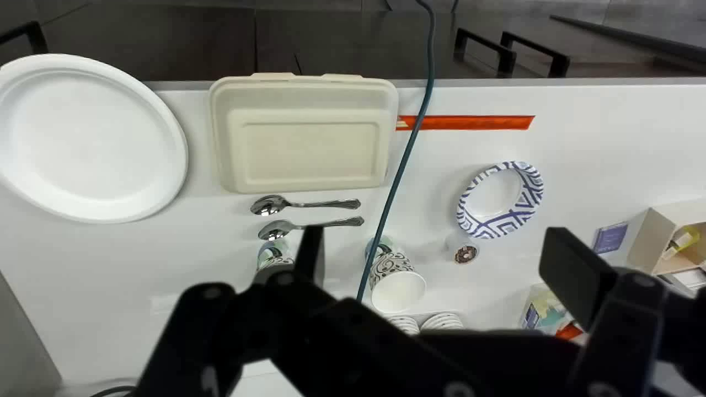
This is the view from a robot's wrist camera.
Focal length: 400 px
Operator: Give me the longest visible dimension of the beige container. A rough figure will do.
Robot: 22 cm.
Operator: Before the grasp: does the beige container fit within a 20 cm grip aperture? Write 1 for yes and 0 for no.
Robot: 1
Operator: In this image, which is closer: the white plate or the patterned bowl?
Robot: The white plate.
